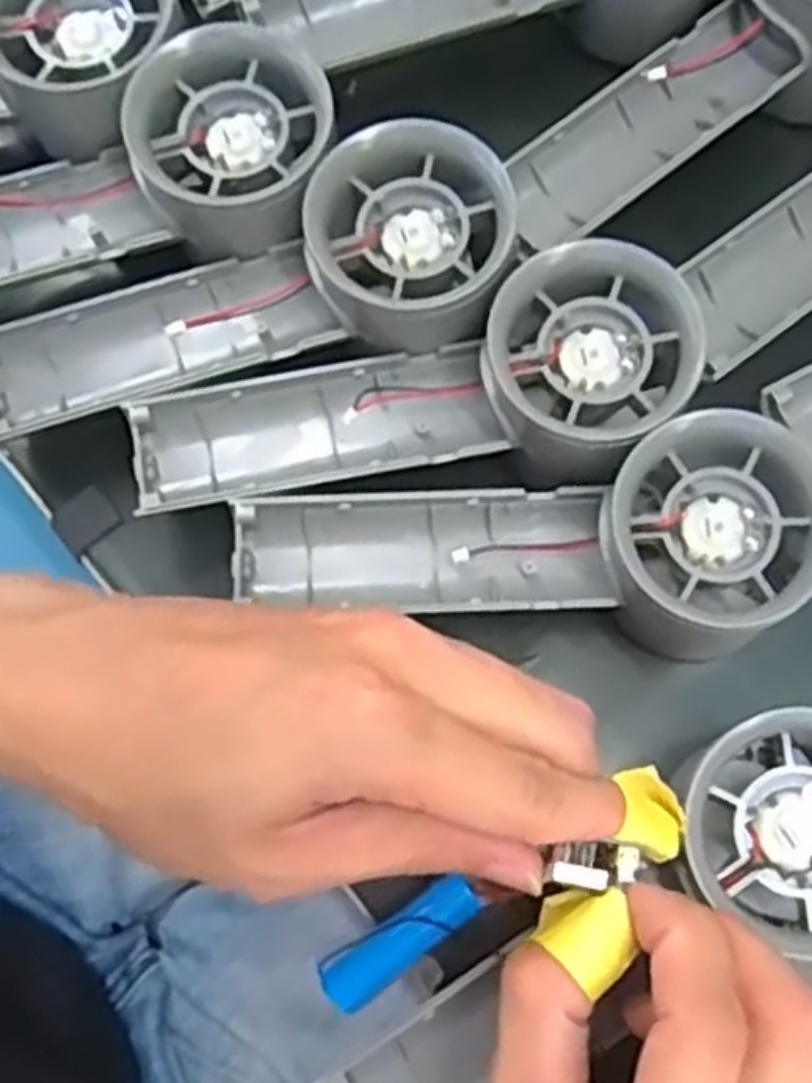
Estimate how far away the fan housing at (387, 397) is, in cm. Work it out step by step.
Endpoints: (142, 513), (695, 301)
Actual span ≈ 16.2 cm
Span in the image = √((695 - 142)² + (513 - 301)²) = 592 px
Focal length ≈ 1060 px
Depth = focal length × actual span / span in the image = 1060 × 16.2 / 592 = 29.0 cm
